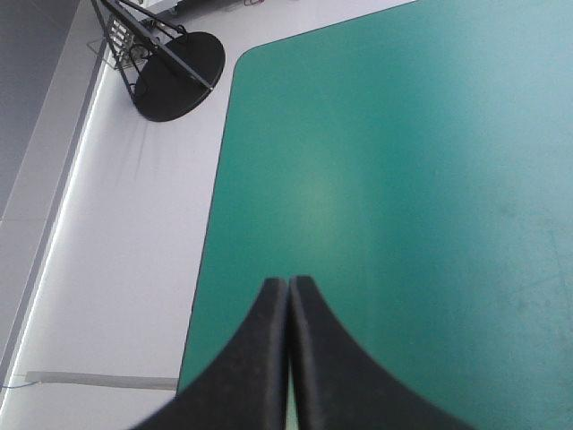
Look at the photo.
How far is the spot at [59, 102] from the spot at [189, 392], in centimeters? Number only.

111.7

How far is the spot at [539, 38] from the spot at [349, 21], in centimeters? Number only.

22.3

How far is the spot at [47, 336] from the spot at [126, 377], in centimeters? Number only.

20.5

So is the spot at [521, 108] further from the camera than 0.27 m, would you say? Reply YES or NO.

YES

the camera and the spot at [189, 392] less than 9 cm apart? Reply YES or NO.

YES

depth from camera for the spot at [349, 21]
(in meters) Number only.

0.574

